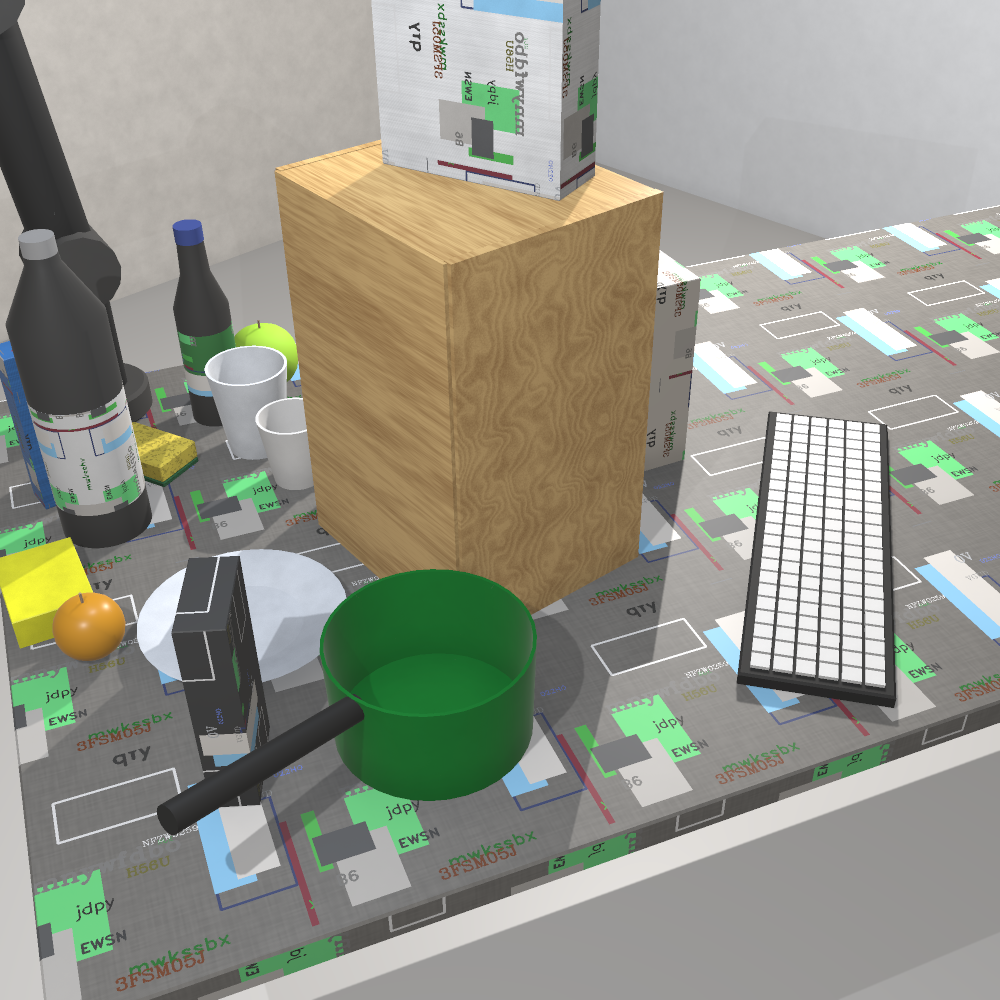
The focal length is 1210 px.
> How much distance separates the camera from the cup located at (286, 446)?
1.24 m
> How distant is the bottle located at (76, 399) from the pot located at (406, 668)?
0.39 m
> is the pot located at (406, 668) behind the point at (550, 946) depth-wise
no
